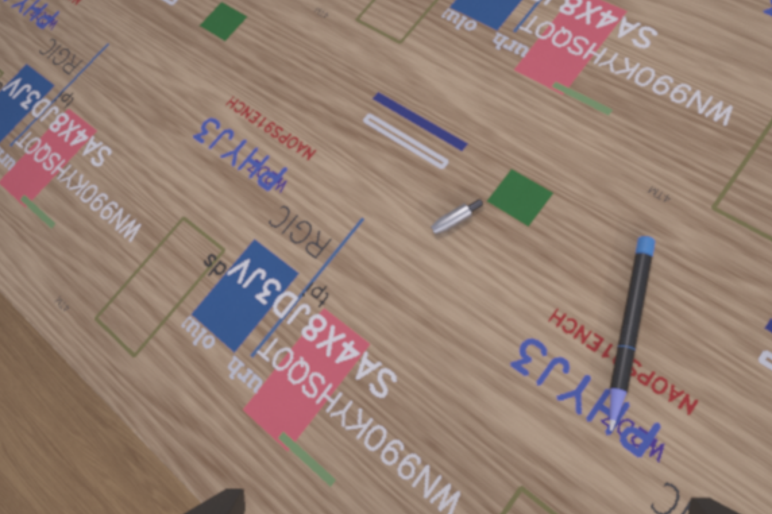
**Operator question: how far should I jog the arm left/right and up/down to center on the surface at (216, 97)? Give it in cm.**
Needs 17.8 cm left and 8.0 cm up to point at the surface at (216, 97).

**Compute the left/right, up/down and forward/back components of the move to the surface at (220, 116), in the hand frame. Give it in cm.**
About 17.2 cm left, 6.6 cm up and 35.8 cm forward.

**Identify whether the pen is left or right of the gripper in the image.**
Right!

**Are the gripper fingertips closer than 50 cm to the plug? Yes or no?**
Yes

**In this wrist-cam shot, is the surface at (203, 429) on the left or the right side of the fingers?**
Left for the surface at (203, 429).

